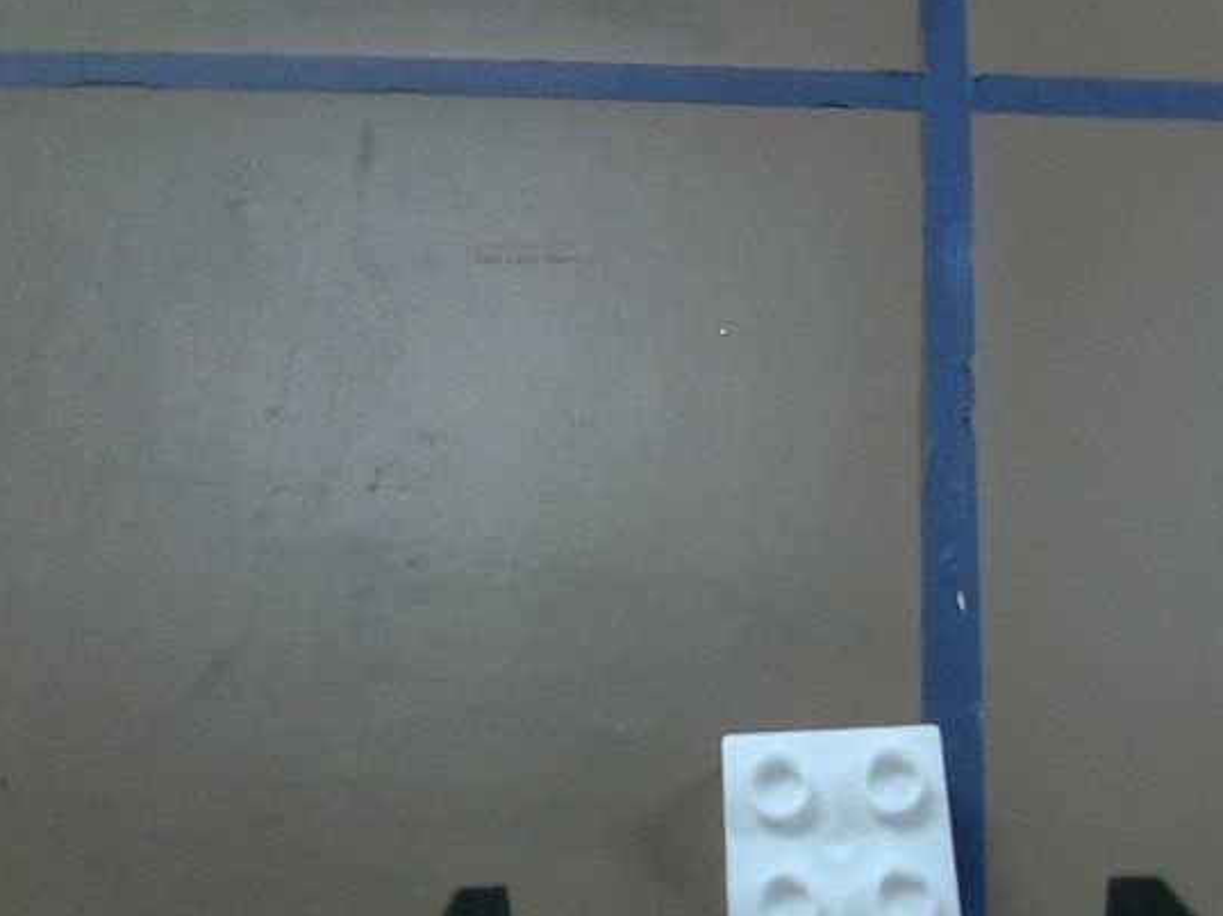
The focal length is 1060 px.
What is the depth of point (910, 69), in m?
0.223
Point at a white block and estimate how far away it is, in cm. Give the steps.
Position in the image: (839, 833)
Opposite edges: (727, 853), (952, 842)
Size in pixels = sqrt((952 - 727)^2 + (853 - 842)^2) = 225 px
Physical size: about 3.1 cm
Distance = focal length * physical size / size in pixels = 1060 * 3.1 / 225 = 14.6 cm
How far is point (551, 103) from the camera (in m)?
0.223
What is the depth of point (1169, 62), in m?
0.221
